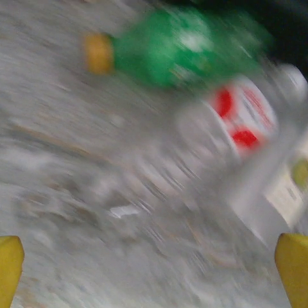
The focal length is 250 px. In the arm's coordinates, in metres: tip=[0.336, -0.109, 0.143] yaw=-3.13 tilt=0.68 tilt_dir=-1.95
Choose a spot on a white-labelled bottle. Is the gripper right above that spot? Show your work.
White-labelled bottle: pixel (304, 170)
Spot straight below the gripper: (103, 220)
Gap right in the picture ≈ 0.155 m
Gap up in the picture ≈ 0.041 m
Picture right, in the arm's axes = (cos(yaw), sin(yaw)) = (cos(-3.13), sin(-3.13)) = (-1.000, -0.012)
Picture up, in the arm's axes = (-sin(yaw), cos(yaw)) = (0.012, -1.000)
Move = gap right · picture right + gap up · picture up = 0.155 · (-1.000, -0.012) + 0.041 · (0.012, -1.000) = (-0.155, -0.043) m
New position = tip + move = (0.336, -0.109) + (-0.155, -0.043) = (0.181, -0.152) m
Length of the move = √((-0.155)² + (-0.043)²) = 0.161 m
Lined up (within 0.02 m)? 0.161 ≥ 0.02, so no
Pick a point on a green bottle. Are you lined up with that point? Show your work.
Green bottle: pixel (186, 45)
Spot straight below the gripper: (103, 220)
Gap right in the picture ≈ 0.050 m
Gap up in the picture ≈ 0.131 m
Picture right, in the arm's axes = (cos(yaw), sin(yaw)) = (cos(-3.13), sin(-3.13)) = (-1.000, -0.012)
Picture up, in the arm's axes = (-sin(yaw), cos(yaw)) = (0.012, -1.000)
Move = gap right · picture right + gap up · picture up = 0.050 · (-1.000, -0.012) + 0.131 · (0.012, -1.000) = (-0.048, -0.132) m
New position = tip + move = (0.336, -0.109) + (-0.048, -0.132) = (0.288, -0.241) m
Length of the move = √((-0.048)² + (-0.132)²) = 0.140 m
Lined up (within 0.02 m)? 0.140 ≥ 0.02, so no
